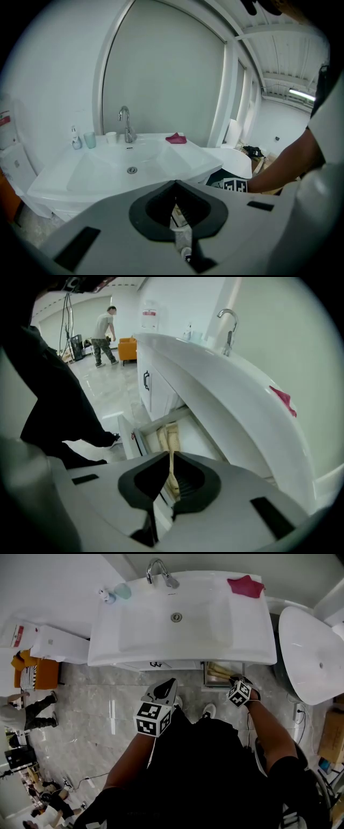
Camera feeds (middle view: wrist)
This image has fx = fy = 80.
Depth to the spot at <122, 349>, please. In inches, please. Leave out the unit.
52.4

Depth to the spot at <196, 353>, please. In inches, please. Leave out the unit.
4.2

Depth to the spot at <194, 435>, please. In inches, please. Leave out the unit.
11.5

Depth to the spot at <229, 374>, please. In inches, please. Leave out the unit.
3.0

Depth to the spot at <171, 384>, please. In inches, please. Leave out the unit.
10.2

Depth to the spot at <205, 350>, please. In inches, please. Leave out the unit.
3.5

